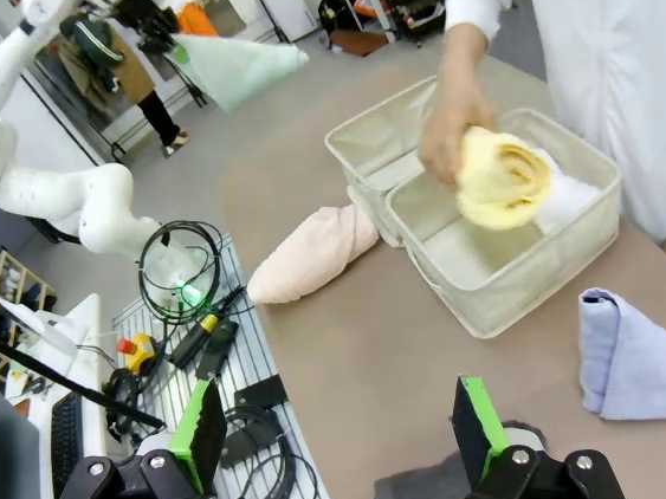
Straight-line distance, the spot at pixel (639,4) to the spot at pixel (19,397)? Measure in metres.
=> 1.772 metres.
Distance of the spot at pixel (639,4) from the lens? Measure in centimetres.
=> 35.2 centimetres.
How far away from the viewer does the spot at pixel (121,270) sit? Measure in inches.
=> 114.2 inches.
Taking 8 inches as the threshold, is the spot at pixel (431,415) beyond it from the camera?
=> Yes.
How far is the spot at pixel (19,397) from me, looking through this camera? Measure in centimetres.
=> 109.2 centimetres.
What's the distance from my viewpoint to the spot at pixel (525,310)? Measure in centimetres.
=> 54.4 centimetres.
